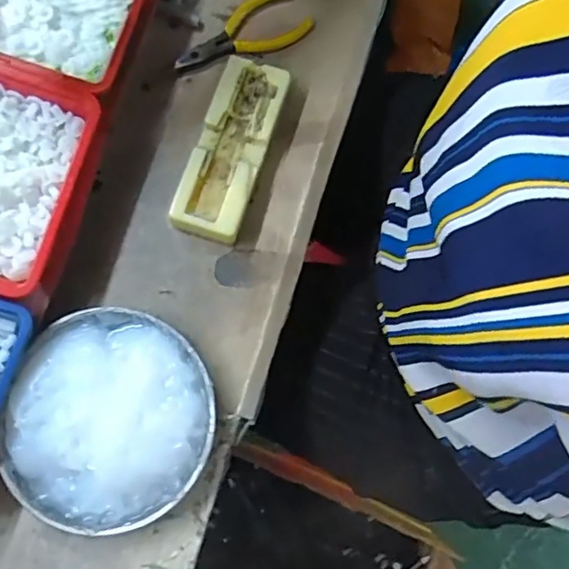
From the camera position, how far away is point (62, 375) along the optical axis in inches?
14.02

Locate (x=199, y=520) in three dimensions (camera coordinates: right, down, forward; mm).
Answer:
(-56, 152, 372)

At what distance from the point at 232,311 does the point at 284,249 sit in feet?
0.192

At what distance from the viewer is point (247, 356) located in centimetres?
39.6

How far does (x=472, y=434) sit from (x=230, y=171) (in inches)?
9.32

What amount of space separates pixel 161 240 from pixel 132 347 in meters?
0.084

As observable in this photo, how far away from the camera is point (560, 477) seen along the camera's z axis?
34.7cm

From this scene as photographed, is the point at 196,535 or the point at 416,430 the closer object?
the point at 196,535

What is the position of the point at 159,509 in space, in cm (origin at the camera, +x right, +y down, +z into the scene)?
(-7.8, 13.8, 35.1)

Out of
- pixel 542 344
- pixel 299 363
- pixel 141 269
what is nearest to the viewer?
pixel 542 344

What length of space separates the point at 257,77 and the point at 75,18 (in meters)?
0.140

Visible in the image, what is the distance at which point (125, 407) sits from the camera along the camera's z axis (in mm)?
357

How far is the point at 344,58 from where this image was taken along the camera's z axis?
1.466 ft

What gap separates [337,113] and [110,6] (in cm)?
18.6

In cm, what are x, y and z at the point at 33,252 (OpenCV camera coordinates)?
(-16.1, -2.1, 35.1)

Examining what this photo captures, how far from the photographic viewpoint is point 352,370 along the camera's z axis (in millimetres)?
453

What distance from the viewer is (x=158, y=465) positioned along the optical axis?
13.90 inches

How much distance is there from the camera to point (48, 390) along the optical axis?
353 mm

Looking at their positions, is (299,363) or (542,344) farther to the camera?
(299,363)

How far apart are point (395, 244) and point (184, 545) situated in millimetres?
257

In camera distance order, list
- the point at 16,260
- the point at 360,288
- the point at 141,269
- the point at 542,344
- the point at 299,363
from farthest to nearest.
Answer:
1. the point at 360,288
2. the point at 299,363
3. the point at 141,269
4. the point at 16,260
5. the point at 542,344

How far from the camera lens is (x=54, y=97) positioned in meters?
0.367

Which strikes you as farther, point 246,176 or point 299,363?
point 299,363
